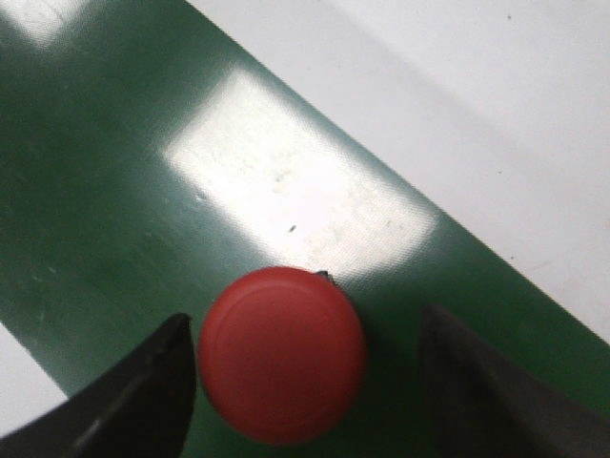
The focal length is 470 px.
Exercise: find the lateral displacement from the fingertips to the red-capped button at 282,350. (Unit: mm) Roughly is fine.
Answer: 7 mm to the left.
